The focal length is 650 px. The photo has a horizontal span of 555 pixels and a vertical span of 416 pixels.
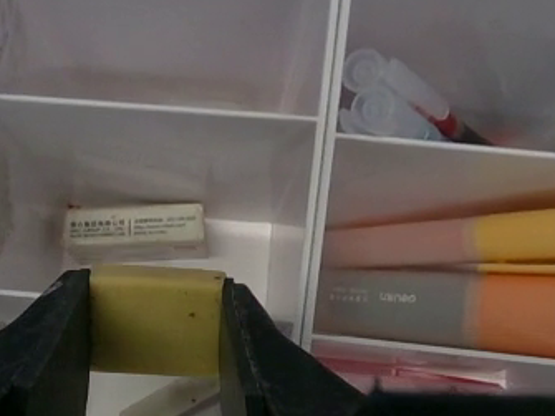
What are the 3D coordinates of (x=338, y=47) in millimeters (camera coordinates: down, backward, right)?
(-40, -168, 15)

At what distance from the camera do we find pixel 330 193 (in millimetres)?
209

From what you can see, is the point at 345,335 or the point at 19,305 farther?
the point at 345,335

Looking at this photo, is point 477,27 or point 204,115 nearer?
point 204,115

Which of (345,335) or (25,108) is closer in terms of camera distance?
(25,108)

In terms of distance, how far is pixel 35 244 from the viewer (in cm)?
22.5

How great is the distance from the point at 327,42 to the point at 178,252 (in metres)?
0.12

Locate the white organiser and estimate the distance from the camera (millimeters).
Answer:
(149,2), 200 millimeters

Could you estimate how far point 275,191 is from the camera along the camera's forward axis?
0.23m

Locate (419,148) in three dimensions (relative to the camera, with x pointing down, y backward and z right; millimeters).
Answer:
(-15, -174, 36)

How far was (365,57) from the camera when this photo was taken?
0.17m

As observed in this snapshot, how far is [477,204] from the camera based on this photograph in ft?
0.69

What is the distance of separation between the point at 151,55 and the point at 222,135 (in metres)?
0.07

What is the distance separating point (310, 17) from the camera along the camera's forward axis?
19.3 cm

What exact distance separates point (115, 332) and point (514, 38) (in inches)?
5.78

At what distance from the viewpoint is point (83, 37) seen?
0.22 metres

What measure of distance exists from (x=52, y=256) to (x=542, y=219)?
0.17 metres

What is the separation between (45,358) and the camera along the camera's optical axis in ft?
0.31
